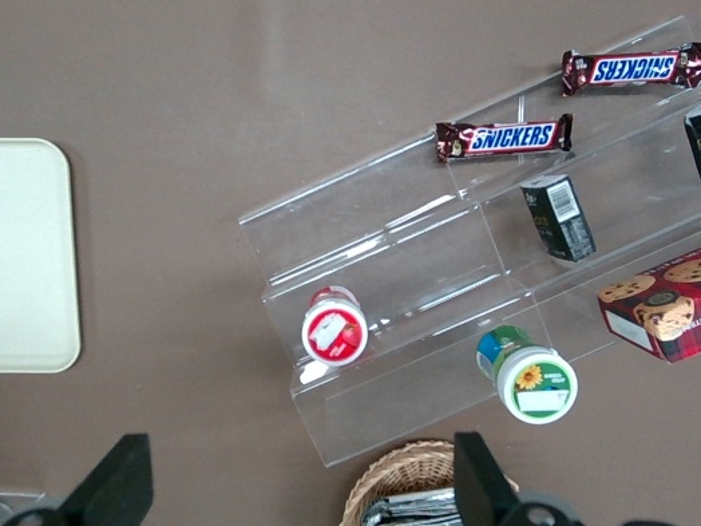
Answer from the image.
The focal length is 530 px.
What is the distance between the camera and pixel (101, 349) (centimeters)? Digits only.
59.7
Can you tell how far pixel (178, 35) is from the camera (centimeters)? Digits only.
55.0
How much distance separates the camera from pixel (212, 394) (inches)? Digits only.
23.9
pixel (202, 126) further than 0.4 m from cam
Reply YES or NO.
YES
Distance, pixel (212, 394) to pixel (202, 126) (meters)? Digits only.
0.300
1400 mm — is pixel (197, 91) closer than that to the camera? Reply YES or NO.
YES
